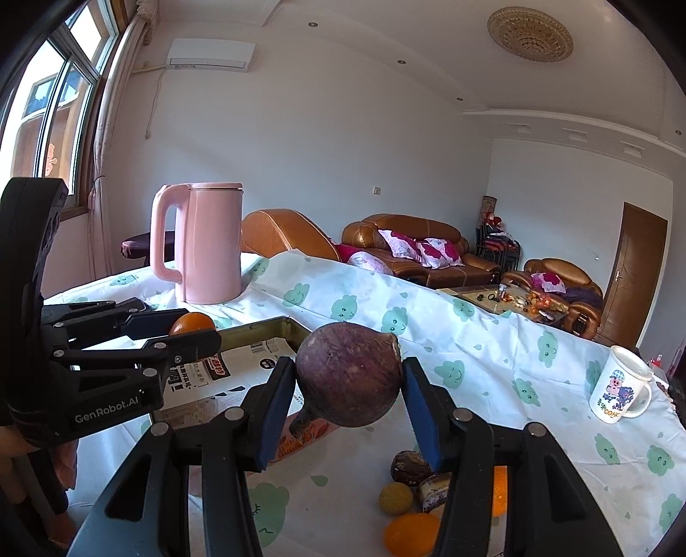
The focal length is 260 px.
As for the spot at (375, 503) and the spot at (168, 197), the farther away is the spot at (168, 197).
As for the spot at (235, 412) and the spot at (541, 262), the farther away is the spot at (541, 262).
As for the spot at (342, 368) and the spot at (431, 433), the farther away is the spot at (342, 368).
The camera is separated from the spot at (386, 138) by 2.72 metres.
